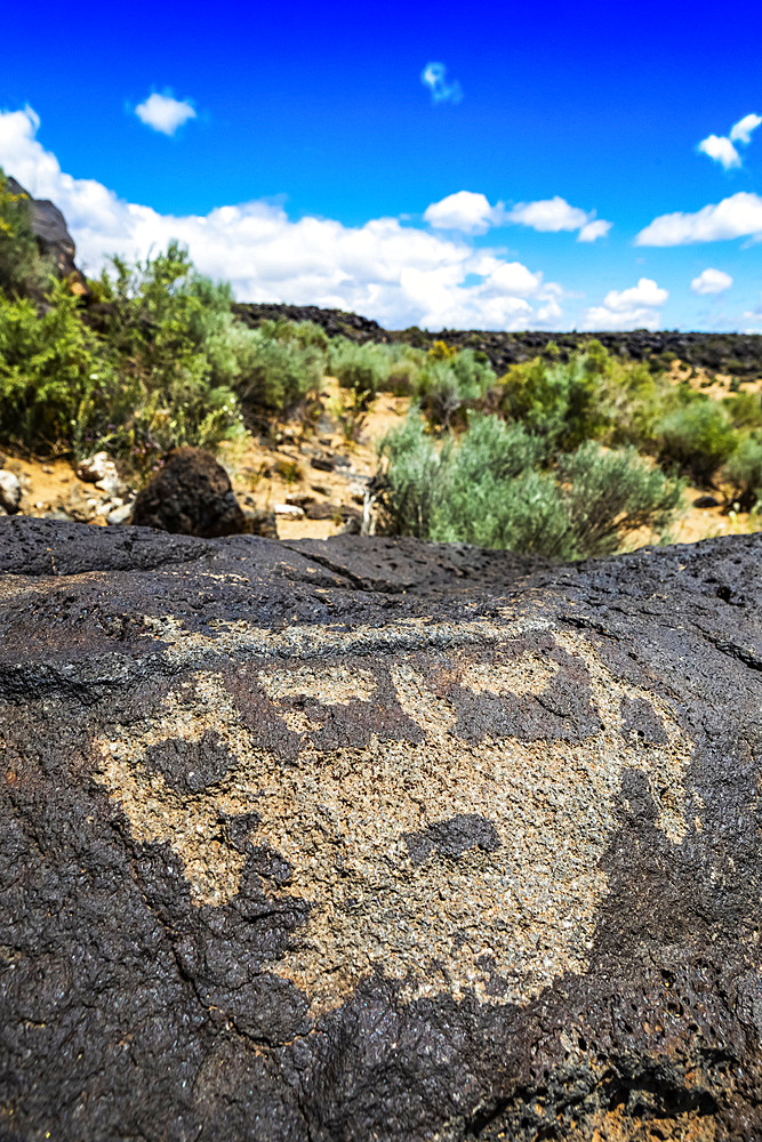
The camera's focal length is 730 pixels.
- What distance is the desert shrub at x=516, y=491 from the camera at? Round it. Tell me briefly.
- About 2.8 metres from the camera.
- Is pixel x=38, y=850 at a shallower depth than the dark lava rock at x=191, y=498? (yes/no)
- yes
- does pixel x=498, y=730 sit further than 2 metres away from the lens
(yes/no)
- no
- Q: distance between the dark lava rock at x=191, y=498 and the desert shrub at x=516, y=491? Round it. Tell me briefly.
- Just about 1.2 metres.
